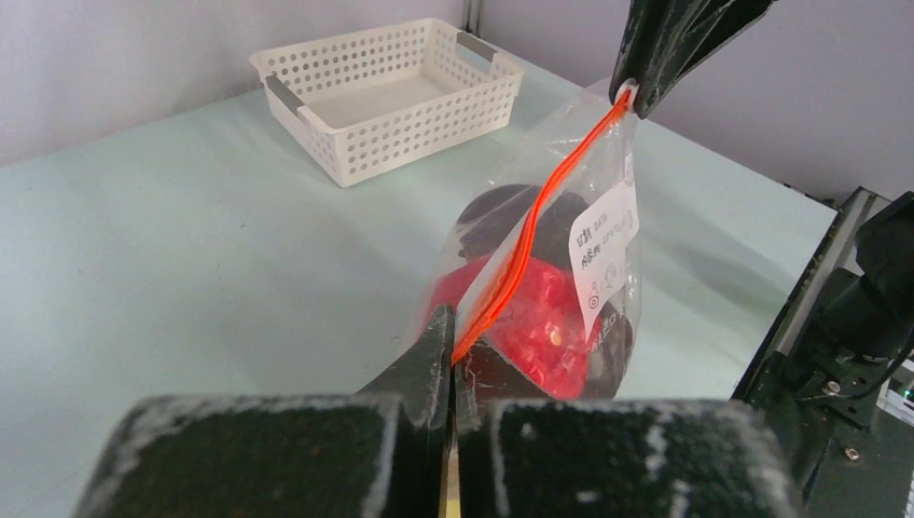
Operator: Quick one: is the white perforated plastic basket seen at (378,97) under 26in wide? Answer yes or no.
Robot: Yes.
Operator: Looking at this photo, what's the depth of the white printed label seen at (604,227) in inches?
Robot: 8.7
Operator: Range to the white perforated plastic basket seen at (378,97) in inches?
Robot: 26.8
